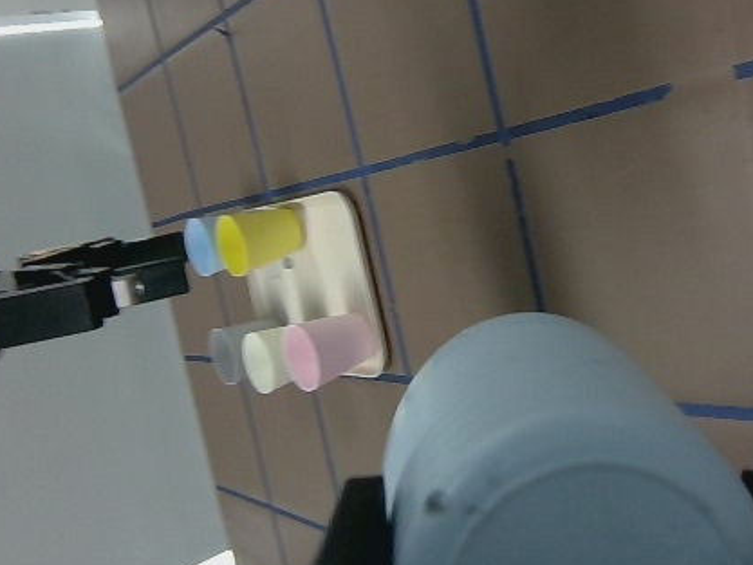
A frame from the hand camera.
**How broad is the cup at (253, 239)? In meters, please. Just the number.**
0.063

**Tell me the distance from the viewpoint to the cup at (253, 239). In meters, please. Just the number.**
0.995

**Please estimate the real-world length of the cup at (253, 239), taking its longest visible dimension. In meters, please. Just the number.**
0.108

